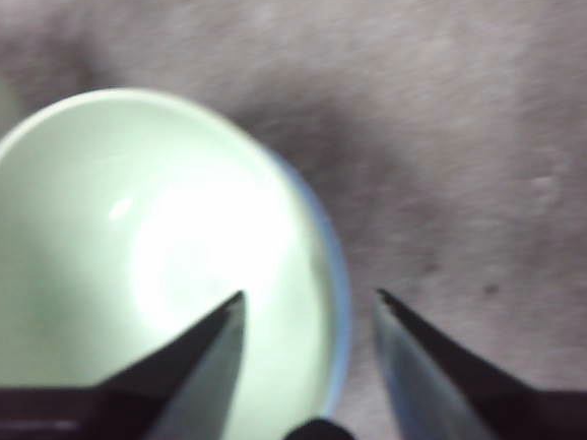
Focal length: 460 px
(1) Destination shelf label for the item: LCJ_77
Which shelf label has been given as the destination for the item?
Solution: The destination shelf label is LCJ_77.
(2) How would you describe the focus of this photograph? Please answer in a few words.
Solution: Soft and noticeably blurry.
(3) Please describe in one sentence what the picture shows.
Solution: The picture shows a pale green bowl with a bluish outer side on a stained grey surface, with dark gripper fingers at the lower edge.
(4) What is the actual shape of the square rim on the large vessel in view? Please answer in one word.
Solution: Round.
(5) Depth estimate for the green bowl @ (131, 275), please. No need to be exact.
Solution: ~0.20 m
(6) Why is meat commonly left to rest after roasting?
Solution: Resting helps the meat retain its juices when it is carved.
